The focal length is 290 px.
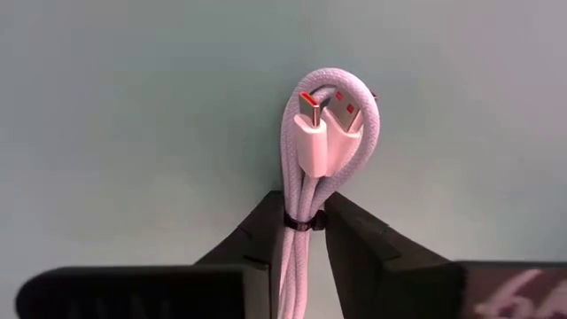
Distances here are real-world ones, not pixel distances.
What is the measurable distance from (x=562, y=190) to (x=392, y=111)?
90 mm

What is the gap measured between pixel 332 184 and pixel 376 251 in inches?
1.33

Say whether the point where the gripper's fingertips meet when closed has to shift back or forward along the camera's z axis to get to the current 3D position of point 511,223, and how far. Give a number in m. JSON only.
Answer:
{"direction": "forward", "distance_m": 0.020}

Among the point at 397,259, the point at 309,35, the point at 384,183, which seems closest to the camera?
the point at 397,259

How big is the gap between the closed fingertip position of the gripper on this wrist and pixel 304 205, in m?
0.012

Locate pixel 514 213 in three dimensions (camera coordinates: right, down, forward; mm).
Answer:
(103, 25, 127)

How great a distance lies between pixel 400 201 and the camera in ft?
0.388

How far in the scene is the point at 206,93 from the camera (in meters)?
0.092

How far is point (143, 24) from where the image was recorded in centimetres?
8.1

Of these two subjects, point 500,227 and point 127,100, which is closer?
point 127,100

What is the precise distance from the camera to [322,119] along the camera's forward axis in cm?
8.9

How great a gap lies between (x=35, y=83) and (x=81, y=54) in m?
0.018

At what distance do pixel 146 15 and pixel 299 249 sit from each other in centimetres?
8.8

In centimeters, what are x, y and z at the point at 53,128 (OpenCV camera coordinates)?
(-7.4, -0.9, 9.3)

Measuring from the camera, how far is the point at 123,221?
0.112 m

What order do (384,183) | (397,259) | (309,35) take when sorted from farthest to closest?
(384,183) → (309,35) → (397,259)

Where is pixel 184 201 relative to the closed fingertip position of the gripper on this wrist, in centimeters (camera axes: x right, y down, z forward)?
(-4.8, -0.2, 0.1)

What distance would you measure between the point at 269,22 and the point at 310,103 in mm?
26

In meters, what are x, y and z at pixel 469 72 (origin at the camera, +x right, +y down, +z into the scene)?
(0.063, -0.028, 0.095)

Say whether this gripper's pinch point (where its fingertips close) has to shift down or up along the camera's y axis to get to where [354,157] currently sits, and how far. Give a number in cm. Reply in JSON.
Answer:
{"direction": "up", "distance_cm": 1.8}

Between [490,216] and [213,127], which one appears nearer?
[213,127]

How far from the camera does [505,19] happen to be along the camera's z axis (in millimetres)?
88

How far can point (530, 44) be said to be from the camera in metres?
0.093

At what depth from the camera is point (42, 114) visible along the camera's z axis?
0.091 metres

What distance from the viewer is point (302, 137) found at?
86 millimetres

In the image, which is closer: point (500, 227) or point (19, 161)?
point (19, 161)

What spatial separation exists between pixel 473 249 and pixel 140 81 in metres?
0.157
